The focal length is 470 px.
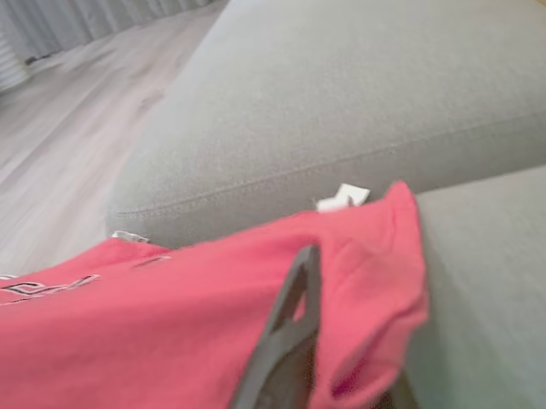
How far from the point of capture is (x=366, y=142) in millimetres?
416

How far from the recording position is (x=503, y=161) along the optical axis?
38.2 cm

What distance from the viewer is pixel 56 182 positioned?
1.546m

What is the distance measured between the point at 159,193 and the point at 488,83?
32.4 centimetres

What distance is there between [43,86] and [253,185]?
2821 millimetres

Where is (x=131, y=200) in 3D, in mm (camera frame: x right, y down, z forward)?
(-140, -4, 488)

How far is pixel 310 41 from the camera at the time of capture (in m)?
0.599

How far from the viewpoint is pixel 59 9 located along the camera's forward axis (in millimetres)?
3521

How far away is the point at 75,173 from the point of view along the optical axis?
1.564m

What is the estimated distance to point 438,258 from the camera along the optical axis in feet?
0.738

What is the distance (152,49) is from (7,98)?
3.113 ft

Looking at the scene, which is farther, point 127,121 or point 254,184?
point 127,121

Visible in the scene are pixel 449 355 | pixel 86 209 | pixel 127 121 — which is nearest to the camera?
pixel 449 355

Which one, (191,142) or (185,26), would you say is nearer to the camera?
(191,142)

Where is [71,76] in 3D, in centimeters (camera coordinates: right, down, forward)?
(-112.7, -71.7, 279.2)

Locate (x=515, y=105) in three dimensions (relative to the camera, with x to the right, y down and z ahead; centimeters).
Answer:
(20.6, -8.5, 38.4)

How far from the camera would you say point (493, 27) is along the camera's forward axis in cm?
48.2

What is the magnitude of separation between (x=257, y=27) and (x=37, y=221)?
0.936 metres

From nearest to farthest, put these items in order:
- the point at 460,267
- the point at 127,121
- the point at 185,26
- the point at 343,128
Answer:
1. the point at 460,267
2. the point at 343,128
3. the point at 127,121
4. the point at 185,26

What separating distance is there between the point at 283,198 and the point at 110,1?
3532 mm

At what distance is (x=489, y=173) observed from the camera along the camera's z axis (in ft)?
1.263

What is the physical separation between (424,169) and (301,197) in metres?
0.111

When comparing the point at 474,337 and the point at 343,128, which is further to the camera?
the point at 343,128
